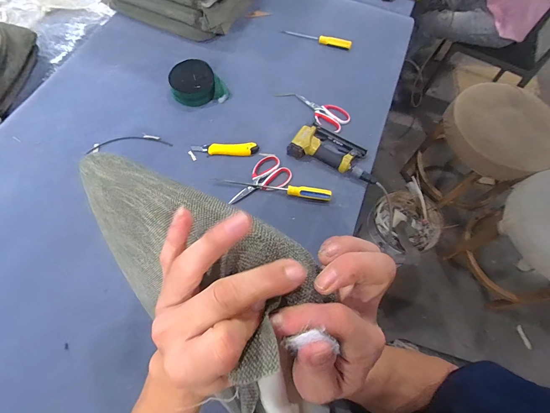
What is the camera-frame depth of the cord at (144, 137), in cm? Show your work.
Edge pixels: (86, 152), (172, 144)
Actual size across the view ≈ 24.2 cm
Apparent size = √((172 − 86)² + (152 − 144)²) = 86 px
Focal length ≈ 300 px
Depth = focal length × actual size / apparent size = 300 × 24.2 / 86 = 84.4 cm
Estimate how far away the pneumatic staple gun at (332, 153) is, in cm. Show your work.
Edge pixels: (297, 132), (361, 157)
Actual size across the view ≈ 19.7 cm
Apparent size = √((361 − 297)² + (157 − 132)²) = 69 px
Depth = focal length × actual size / apparent size = 300 × 19.7 / 69 = 85.7 cm
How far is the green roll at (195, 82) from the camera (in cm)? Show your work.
Edge pixels: (170, 90), (228, 90)
Actual size across the view ≈ 17.6 cm
Apparent size = 228 − 170 = 58 px
Depth = focal length × actual size / apparent size = 300 × 17.6 / 58 = 91.0 cm
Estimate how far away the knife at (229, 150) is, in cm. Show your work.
Edge pixels: (191, 150), (259, 148)
Actual size across the view ≈ 19.3 cm
Apparent size = √((259 − 191)² + (150 − 148)²) = 68 px
Depth = focal length × actual size / apparent size = 300 × 19.3 / 68 = 85.1 cm
